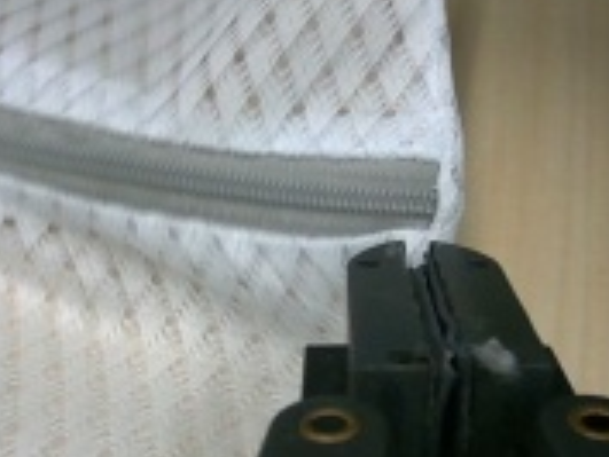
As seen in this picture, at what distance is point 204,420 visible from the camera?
0.123 meters

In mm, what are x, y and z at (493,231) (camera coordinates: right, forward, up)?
(38, 147, -1)

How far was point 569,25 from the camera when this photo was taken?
0.613ft

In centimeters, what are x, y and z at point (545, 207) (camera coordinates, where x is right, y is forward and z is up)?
(5.0, 15.3, 0.4)

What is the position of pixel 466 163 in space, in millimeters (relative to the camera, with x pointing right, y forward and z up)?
(35, 158, 14)

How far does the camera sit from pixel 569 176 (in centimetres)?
15.9

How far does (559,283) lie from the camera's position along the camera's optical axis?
0.143 meters

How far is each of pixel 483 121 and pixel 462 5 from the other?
40 mm

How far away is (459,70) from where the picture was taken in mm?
174

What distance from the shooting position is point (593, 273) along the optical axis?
145 mm

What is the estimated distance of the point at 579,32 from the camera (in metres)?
0.186

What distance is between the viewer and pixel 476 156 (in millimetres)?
160

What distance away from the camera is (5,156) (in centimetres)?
16.3
